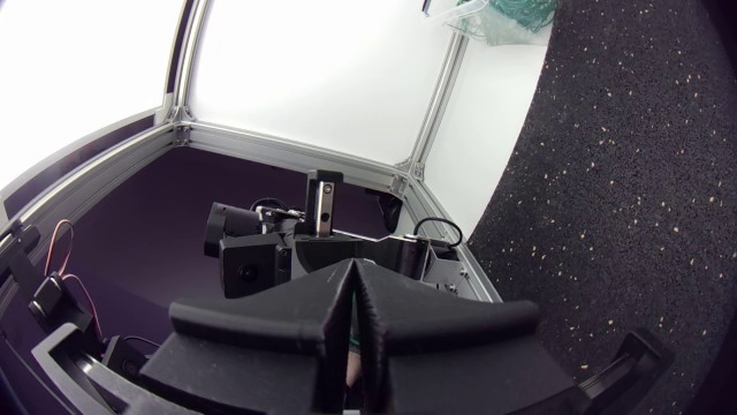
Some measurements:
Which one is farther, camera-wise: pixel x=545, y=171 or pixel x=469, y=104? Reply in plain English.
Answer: Pixel x=469, y=104 is farther.
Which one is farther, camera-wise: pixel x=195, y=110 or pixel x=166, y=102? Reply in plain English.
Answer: Pixel x=195, y=110 is farther.
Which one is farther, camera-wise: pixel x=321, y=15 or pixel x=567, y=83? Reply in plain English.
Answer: Pixel x=321, y=15 is farther.
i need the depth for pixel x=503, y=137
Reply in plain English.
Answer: 43.9 centimetres from the camera.
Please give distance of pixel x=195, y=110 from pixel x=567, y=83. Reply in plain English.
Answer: Around 90.7 centimetres, point to point.
